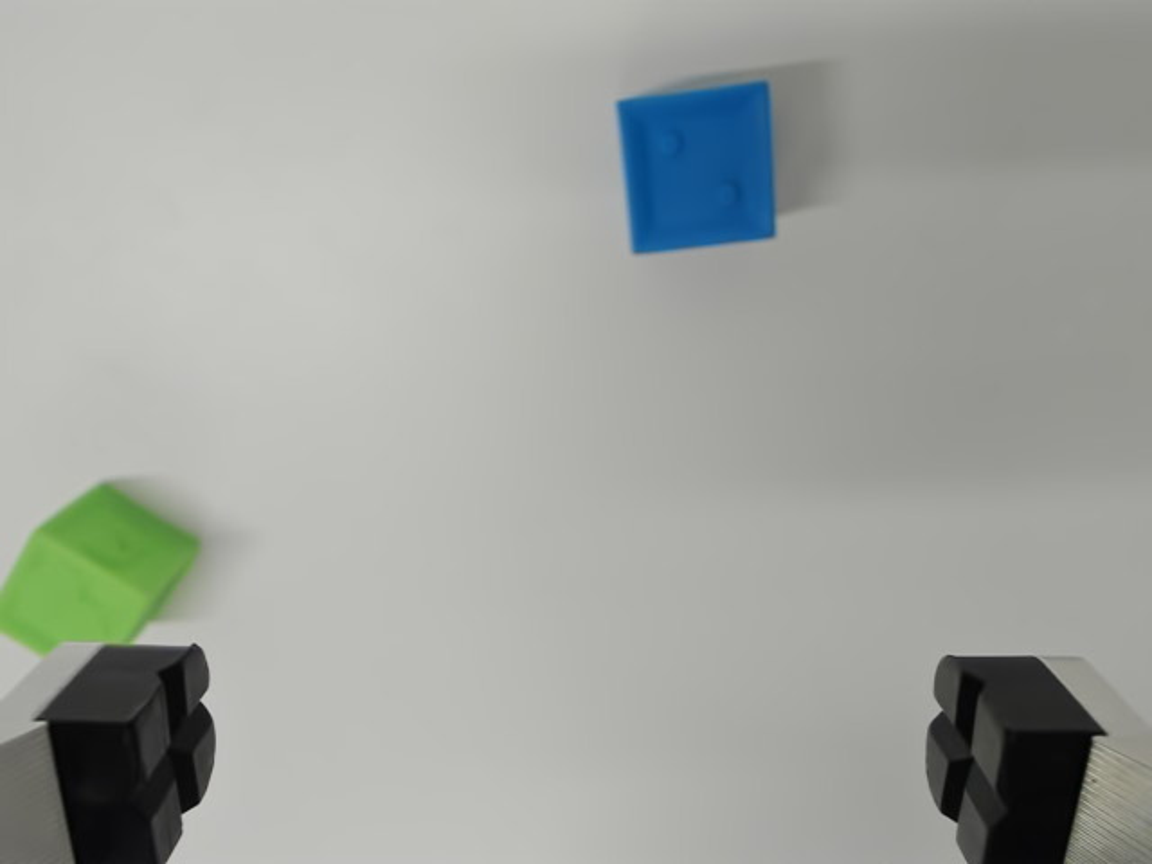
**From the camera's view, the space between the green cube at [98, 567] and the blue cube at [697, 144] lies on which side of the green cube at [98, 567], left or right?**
right

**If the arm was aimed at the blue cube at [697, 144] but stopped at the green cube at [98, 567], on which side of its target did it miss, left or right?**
left

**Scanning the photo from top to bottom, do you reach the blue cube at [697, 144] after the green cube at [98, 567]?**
no

